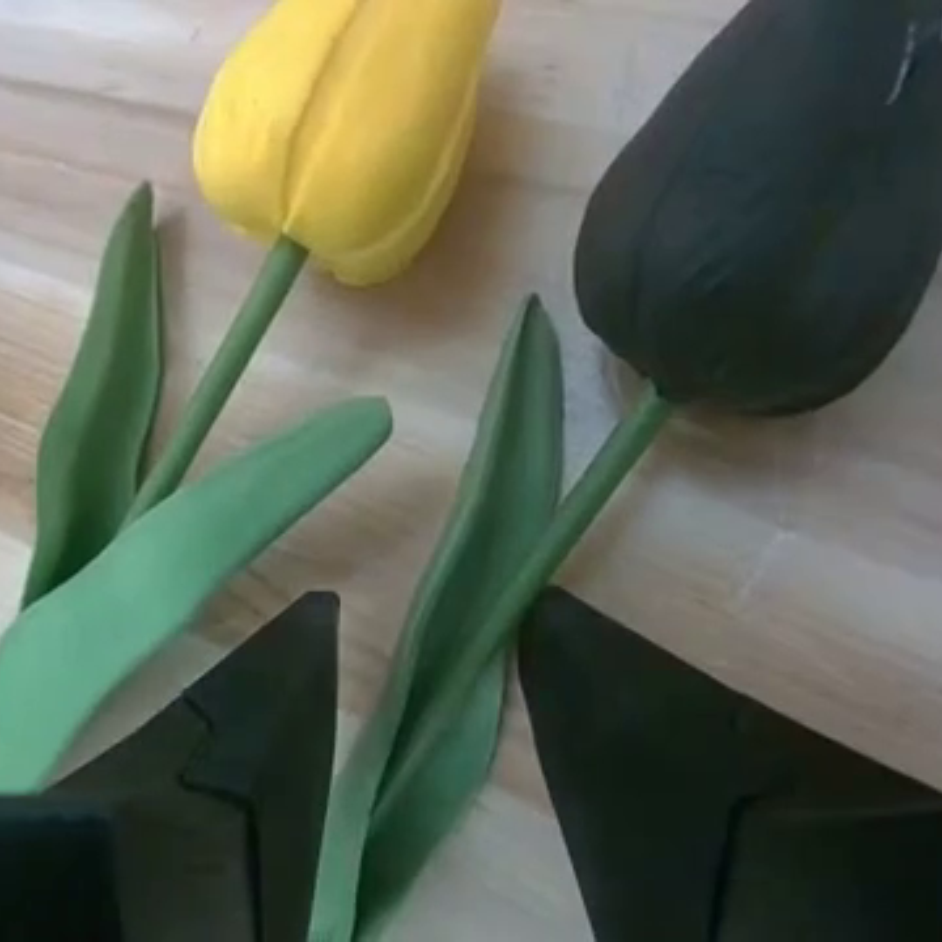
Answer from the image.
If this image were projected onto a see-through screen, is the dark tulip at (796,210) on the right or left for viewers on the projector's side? right
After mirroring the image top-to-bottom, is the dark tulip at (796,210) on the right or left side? right
